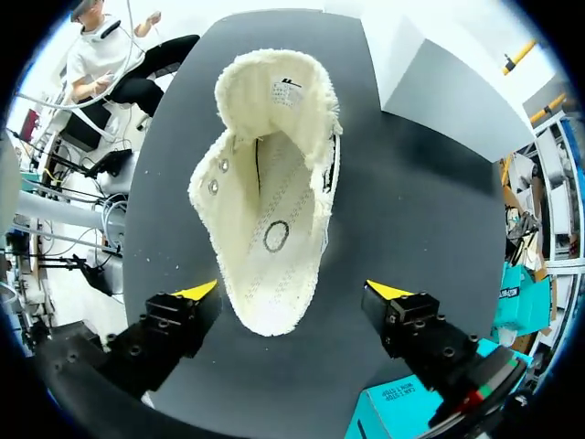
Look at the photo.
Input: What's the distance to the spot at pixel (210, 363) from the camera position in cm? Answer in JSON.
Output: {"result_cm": 18.0}
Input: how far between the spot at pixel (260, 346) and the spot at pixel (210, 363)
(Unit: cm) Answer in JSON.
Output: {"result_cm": 8.2}
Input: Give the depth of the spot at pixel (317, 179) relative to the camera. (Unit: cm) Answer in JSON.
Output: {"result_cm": 10.6}
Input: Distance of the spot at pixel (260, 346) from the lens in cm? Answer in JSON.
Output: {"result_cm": 18.5}
